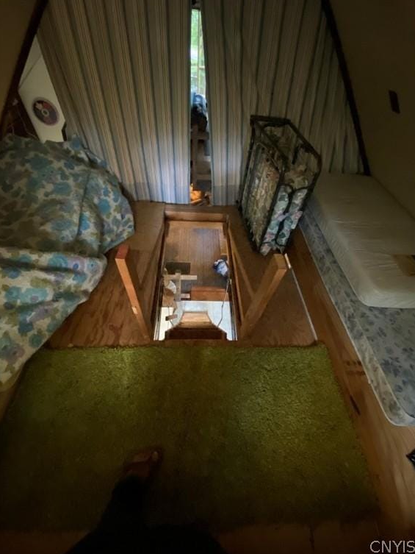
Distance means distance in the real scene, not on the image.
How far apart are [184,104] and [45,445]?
2219mm

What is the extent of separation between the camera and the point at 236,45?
1692mm

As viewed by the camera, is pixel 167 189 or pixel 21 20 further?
pixel 167 189

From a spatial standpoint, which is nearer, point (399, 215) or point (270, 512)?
point (270, 512)

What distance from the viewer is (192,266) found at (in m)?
3.74

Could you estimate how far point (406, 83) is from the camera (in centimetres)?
138

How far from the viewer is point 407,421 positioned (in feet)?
3.32

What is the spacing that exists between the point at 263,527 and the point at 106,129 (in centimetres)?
253

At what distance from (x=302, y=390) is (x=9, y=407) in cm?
146

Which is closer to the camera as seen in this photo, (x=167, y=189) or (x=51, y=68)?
(x=51, y=68)

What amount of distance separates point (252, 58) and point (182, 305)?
8.36 ft

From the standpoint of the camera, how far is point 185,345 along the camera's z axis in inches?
59.9

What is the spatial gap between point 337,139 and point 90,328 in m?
2.32

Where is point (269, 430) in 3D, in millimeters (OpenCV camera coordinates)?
(299, 735, 1249)

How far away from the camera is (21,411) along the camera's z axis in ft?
4.13

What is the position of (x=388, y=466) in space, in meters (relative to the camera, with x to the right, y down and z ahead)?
(0.77, 0.81, 1.11)

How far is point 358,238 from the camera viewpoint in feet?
4.97

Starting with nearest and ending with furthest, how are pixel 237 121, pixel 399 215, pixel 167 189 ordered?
pixel 399 215
pixel 237 121
pixel 167 189

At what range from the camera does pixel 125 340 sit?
1.54 m

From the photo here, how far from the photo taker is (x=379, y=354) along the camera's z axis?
45.1 inches

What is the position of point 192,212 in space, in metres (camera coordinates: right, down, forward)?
(-0.14, -0.60, 2.44)

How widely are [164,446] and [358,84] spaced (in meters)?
2.49

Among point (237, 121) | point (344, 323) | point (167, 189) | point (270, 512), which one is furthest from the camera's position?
point (167, 189)
